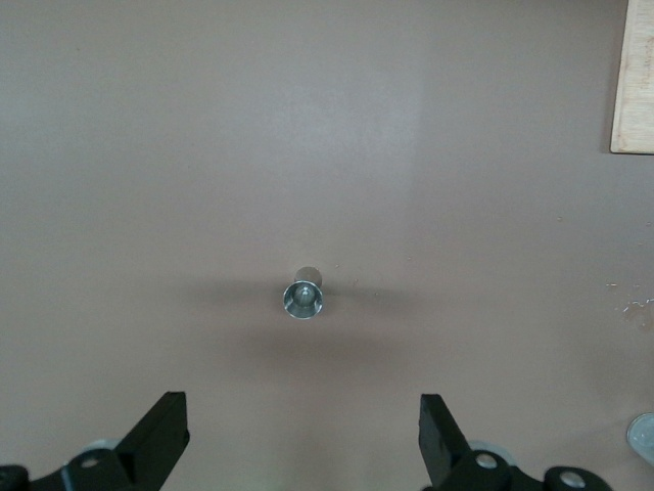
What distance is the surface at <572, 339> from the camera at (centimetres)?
Around 61.5 centimeters.
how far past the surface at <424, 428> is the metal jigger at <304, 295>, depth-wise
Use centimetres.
Around 35.2 centimeters.
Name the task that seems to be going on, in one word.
Grasping
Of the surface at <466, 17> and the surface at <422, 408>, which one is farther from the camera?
The surface at <466, 17>.
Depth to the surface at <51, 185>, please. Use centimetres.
Around 56.6 centimeters.
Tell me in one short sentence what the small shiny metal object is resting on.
The small metal object is on a plain greyish-beige surface.
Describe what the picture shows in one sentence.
A small silver metal cup-like object stands on a greyish-beige surface between two black gripper fingers, with part of a light wooden board at the top right, a few clear droplets at the right, and a clear round object at the lower right edge.
